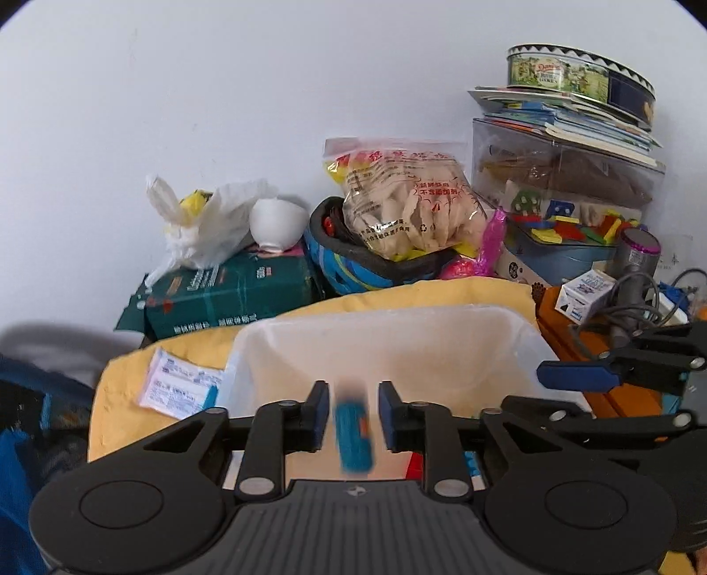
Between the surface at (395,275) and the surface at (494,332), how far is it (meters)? 0.207 m
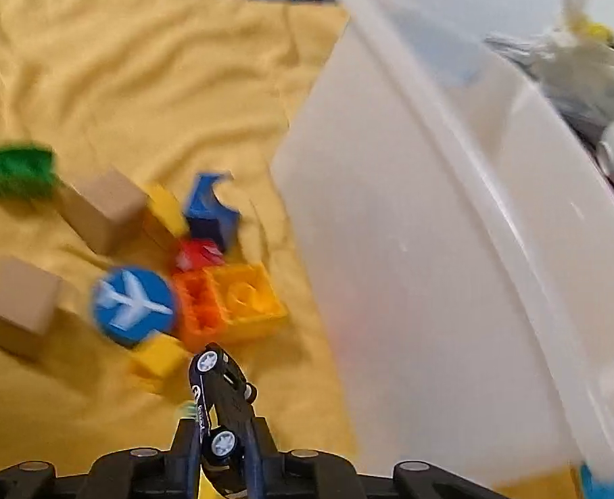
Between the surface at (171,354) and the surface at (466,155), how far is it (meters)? 0.152 m
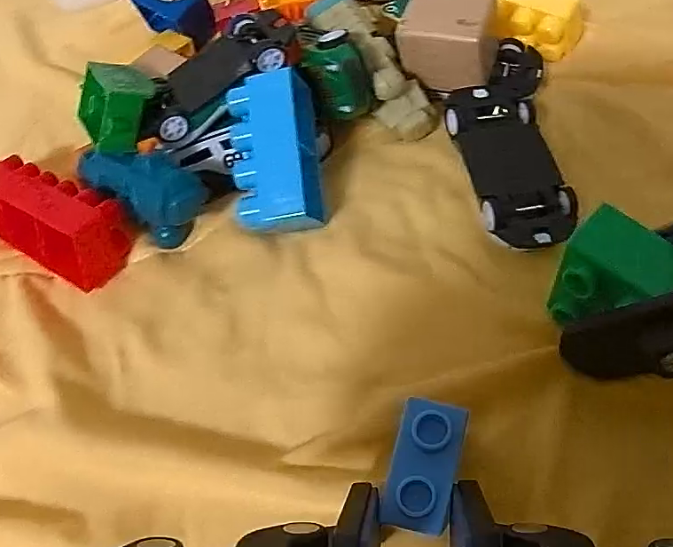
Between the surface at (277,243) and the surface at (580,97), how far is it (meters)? 0.135 m
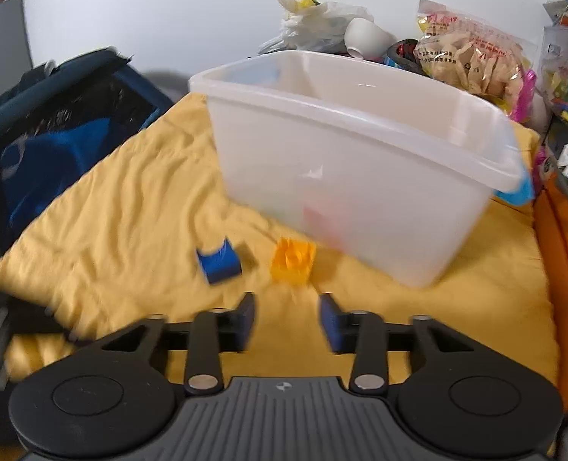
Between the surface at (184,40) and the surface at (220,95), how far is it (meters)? 0.842 m
